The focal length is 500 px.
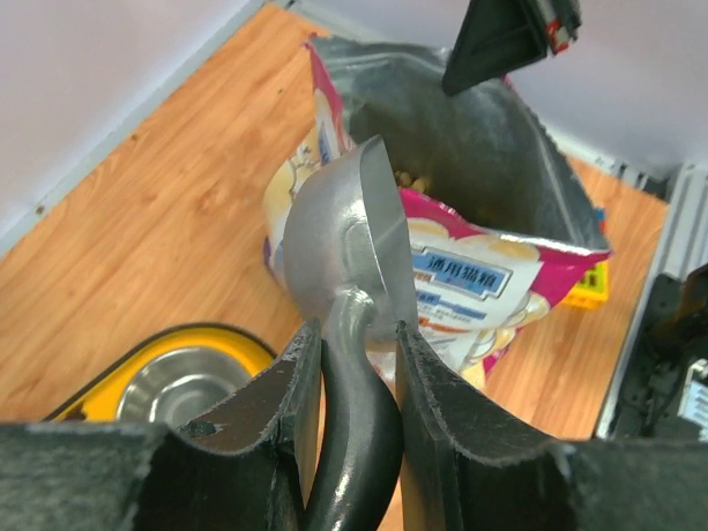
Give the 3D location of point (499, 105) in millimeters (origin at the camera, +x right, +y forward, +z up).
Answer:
(113, 385, 124)

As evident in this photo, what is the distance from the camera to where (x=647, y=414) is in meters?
0.58

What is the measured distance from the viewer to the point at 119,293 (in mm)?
591

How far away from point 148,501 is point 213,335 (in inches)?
21.61

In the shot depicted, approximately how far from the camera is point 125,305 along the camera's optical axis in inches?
23.05

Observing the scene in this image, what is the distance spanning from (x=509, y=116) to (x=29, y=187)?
568mm

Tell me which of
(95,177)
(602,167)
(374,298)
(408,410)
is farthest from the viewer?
(602,167)

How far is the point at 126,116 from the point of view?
69.6 centimetres

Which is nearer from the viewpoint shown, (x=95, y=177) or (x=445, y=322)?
(x=445, y=322)

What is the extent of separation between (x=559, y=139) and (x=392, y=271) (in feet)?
2.42

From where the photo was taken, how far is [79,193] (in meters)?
0.64

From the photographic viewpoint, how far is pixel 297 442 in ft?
0.24

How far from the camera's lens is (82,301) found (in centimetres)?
58.3

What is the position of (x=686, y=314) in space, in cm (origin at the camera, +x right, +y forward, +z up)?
(36.0, 52.7, -5.3)

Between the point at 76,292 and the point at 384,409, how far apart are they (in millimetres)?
575

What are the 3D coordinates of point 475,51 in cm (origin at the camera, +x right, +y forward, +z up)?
(8.4, 34.4, 14.8)

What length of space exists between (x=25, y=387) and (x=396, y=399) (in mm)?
553

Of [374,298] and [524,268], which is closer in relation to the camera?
[374,298]

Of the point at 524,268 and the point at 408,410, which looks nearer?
the point at 408,410

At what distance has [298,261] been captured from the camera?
0.589 ft

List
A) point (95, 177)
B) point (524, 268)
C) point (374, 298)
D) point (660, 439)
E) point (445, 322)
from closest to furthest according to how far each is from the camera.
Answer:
point (374, 298) → point (524, 268) → point (445, 322) → point (660, 439) → point (95, 177)

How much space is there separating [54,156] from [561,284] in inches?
23.84

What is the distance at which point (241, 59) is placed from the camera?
0.76 metres
